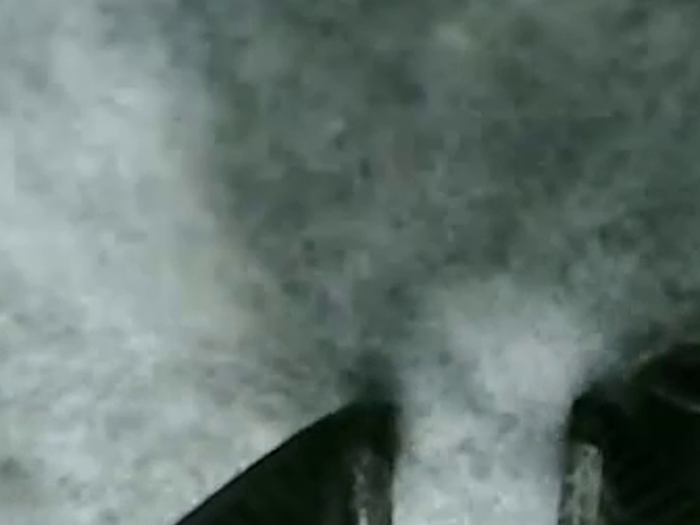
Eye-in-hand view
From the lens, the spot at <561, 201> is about 10.1cm away.
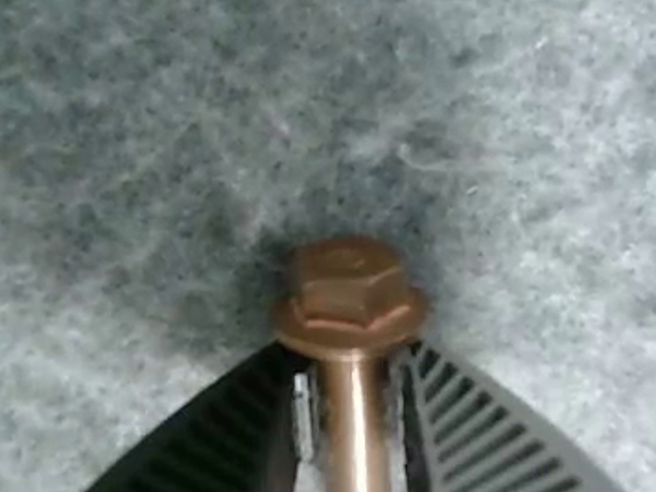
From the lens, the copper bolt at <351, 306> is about 10.7cm away.
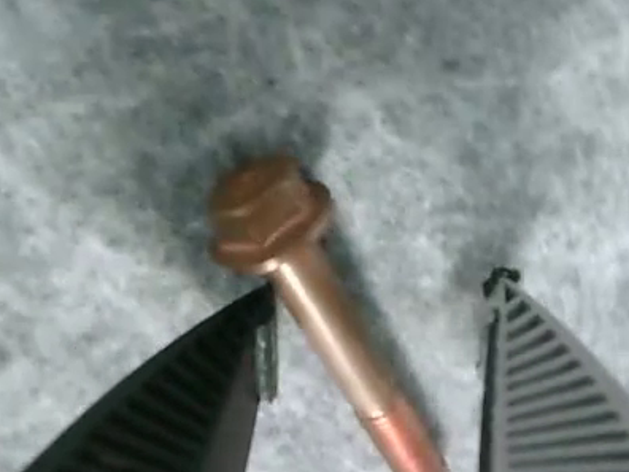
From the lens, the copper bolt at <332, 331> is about 11.3cm away.
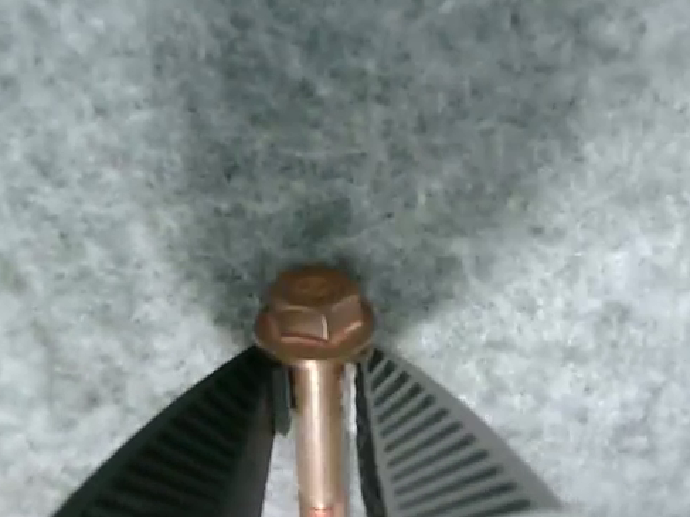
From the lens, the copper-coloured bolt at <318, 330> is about 10.5cm away.
